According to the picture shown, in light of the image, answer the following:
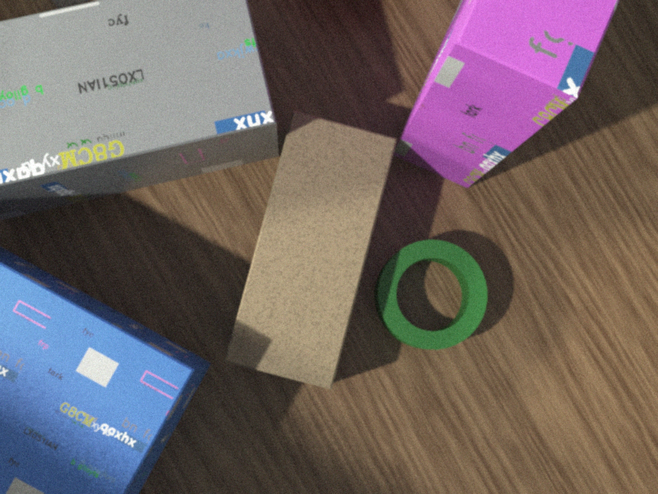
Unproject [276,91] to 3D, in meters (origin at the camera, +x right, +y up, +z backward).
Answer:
(-0.024, 0.071, -0.462)

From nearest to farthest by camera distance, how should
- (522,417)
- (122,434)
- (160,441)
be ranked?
(122,434) < (160,441) < (522,417)

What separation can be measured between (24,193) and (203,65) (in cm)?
9.1

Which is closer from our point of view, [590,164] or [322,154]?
[322,154]

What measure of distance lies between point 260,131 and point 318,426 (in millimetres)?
139

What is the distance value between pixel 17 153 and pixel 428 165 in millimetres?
177

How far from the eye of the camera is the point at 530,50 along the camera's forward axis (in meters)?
0.284

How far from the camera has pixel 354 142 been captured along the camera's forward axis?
1.377ft

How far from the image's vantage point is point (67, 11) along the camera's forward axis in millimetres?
386

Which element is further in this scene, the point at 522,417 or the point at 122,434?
the point at 522,417

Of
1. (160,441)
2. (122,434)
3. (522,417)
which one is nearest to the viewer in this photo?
(122,434)

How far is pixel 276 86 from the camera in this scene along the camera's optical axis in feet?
1.518

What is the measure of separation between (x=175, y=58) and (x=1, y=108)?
6.9 centimetres

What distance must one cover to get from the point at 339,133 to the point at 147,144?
0.271 feet

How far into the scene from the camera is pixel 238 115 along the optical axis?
38.5cm

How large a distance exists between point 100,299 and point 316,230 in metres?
0.108

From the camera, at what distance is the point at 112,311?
1.415ft

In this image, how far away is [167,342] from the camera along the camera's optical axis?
42.7 cm

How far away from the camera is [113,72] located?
384 mm

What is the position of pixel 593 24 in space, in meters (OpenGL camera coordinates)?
(0.075, 0.063, -0.285)

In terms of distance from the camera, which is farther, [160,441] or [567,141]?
[567,141]

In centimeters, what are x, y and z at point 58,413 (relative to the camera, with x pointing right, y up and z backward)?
(-9.9, -6.1, -36.8)

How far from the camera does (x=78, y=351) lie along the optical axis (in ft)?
1.214
